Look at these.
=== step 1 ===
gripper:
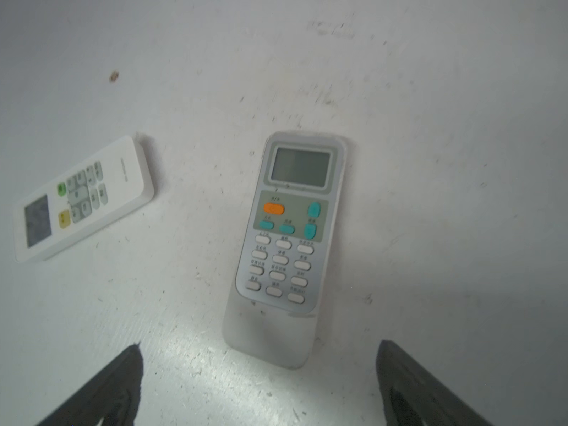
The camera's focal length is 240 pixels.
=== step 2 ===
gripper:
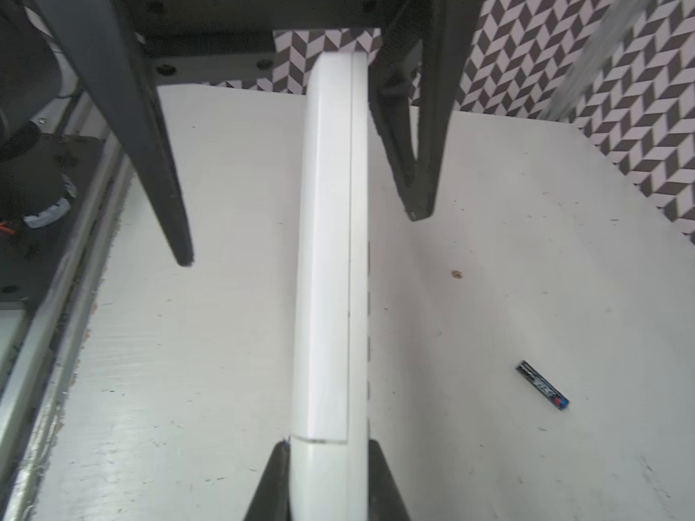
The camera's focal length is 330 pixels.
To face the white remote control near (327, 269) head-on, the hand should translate 0 cm to the right and 5 cm up.
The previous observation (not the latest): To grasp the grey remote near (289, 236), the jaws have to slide right.
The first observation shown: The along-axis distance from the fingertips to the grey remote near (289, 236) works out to 6 cm.
